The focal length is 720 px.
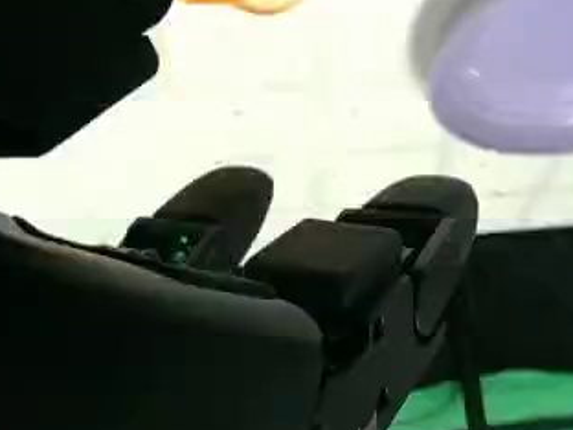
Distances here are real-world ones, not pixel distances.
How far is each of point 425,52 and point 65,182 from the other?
25.2 cm

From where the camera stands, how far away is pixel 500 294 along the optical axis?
83.5 centimetres

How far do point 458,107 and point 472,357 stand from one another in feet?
1.594

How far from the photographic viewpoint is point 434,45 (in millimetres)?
373

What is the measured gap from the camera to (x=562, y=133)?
0.432 meters

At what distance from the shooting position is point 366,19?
353 millimetres

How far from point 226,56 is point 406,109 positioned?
11.6cm

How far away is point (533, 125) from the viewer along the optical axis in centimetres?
42.6

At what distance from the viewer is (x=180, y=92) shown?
0.398 metres

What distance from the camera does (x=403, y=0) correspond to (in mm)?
343

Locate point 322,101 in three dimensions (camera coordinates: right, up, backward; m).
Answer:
(0.021, 0.065, -0.411)

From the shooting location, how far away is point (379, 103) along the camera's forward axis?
41.5 centimetres

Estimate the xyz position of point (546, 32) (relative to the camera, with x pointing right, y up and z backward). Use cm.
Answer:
(13.5, 9.5, -36.2)

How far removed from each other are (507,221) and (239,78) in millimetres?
298

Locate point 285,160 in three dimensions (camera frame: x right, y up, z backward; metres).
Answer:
(0.000, 0.035, -0.467)

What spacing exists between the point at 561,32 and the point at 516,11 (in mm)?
34

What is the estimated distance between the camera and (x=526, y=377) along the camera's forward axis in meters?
0.824
